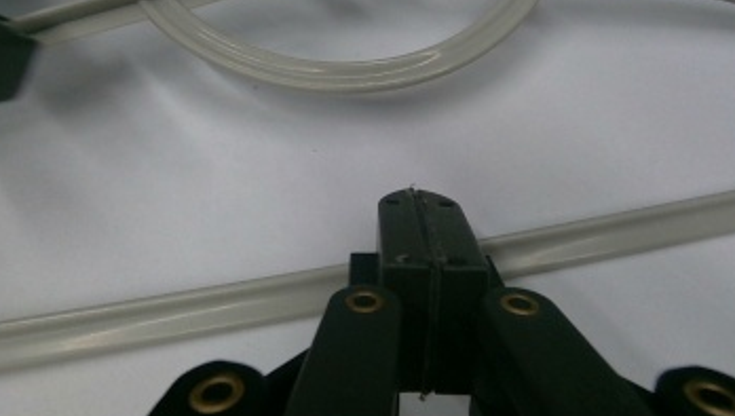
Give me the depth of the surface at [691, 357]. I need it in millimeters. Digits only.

88

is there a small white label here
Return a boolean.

false

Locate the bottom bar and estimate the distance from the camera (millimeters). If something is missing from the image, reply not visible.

[184, 311], 92 mm

